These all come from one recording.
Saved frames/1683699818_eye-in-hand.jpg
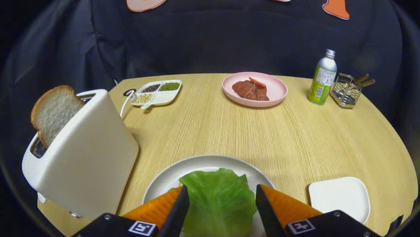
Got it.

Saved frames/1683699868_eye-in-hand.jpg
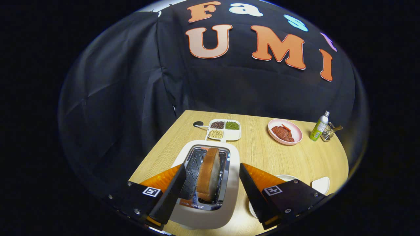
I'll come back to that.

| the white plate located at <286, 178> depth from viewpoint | 9.5 inches |
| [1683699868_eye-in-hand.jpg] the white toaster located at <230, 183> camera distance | 5.5 inches |
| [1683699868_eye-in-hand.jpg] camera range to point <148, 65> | 21.3 inches |
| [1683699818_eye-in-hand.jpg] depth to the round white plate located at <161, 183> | 8.8 inches |
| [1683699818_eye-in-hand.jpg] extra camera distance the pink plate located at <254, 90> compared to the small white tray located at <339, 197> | 10.4 inches |
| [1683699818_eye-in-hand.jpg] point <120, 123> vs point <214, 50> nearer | point <120, 123> |
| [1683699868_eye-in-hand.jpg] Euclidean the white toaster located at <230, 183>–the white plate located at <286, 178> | 10.0 inches |
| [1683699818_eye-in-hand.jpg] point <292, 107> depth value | 16.3 inches |
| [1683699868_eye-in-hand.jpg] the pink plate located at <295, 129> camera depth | 18.5 inches |
